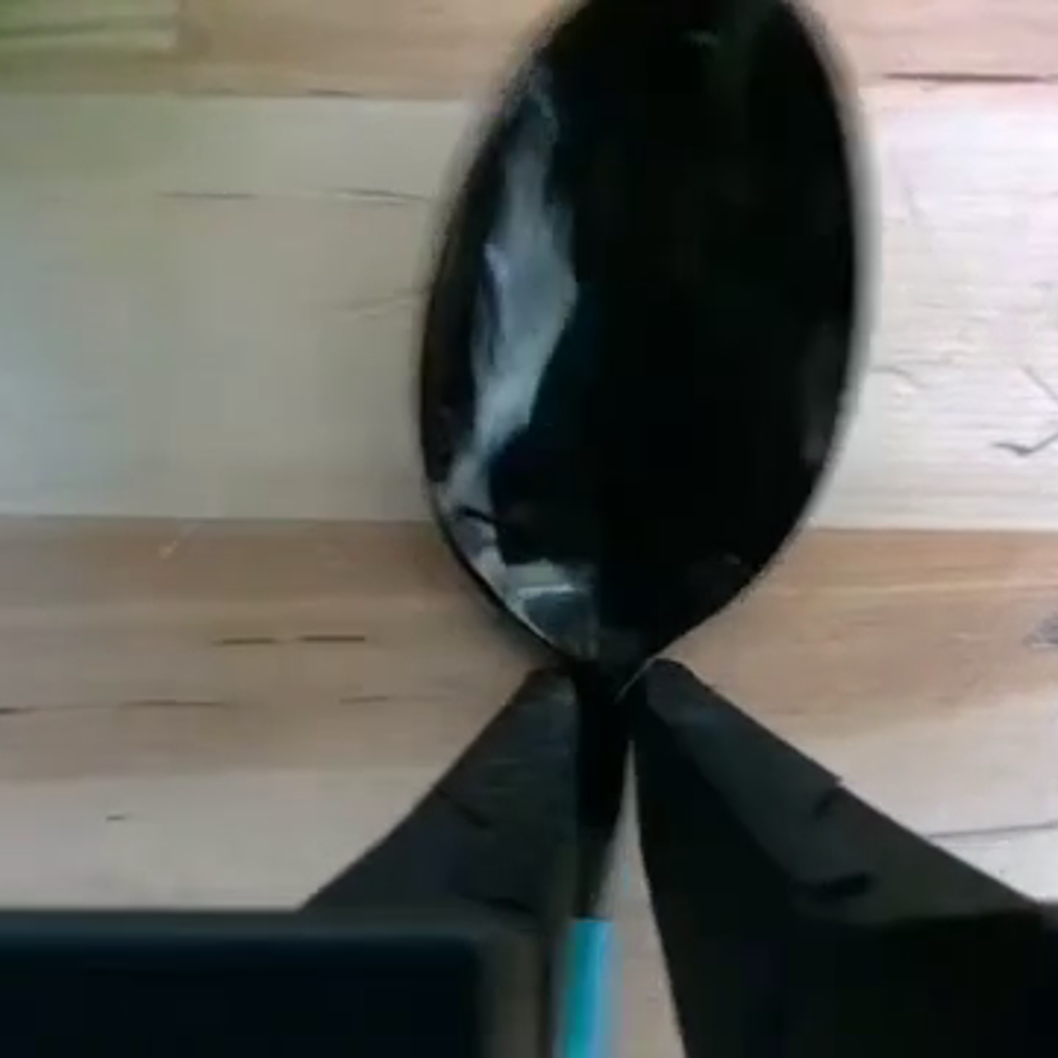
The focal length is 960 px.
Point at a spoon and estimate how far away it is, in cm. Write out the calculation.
Location: (639, 336)
Edges: (421, 406), (816, 485)
Size in pixels = sqrt((816 - 421)^2 + (485 - 406)^2) = 403 px
True size: about 3.8 cm
Depth = focal length * true size / size in pixels = 960 * 3.8 / 403 = 9.1 cm
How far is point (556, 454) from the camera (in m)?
0.090
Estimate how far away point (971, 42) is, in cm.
8.8
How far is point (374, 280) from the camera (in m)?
0.094
